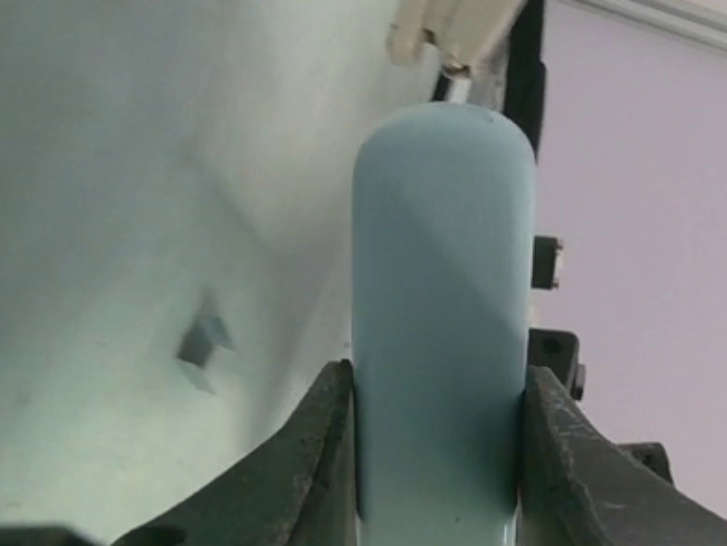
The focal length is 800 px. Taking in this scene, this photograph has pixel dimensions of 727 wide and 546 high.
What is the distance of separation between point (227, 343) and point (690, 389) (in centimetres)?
64.6

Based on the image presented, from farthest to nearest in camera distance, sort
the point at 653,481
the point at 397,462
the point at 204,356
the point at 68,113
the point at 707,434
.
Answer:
the point at 707,434, the point at 204,356, the point at 397,462, the point at 68,113, the point at 653,481

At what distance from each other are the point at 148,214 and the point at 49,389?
0.034 m

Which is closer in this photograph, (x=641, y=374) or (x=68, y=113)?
(x=68, y=113)

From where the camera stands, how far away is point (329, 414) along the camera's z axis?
0.383 feet

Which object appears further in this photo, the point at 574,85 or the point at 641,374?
the point at 574,85

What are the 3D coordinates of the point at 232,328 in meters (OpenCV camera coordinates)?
(-0.035, 0.015, 0.222)

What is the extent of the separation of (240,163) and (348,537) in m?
0.092

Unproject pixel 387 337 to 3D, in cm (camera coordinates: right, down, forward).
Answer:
(0.4, 1.0, 12.4)

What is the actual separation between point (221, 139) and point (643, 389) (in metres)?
0.677

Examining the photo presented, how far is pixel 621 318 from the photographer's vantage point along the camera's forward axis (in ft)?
2.529

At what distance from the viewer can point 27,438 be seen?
0.128 metres

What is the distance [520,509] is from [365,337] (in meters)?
0.043

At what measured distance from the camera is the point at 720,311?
76.4 centimetres

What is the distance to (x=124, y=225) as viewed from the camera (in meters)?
0.135

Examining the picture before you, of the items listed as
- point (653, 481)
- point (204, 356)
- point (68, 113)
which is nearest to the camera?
point (653, 481)

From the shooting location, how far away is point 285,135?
20.8 cm

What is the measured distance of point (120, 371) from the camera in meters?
0.155

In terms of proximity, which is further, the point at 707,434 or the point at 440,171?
the point at 707,434

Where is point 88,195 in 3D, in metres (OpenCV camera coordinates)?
(-0.039, -0.011, 0.121)

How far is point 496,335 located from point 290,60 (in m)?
0.099

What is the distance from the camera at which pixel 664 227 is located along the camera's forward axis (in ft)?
2.577

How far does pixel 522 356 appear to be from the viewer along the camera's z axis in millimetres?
126
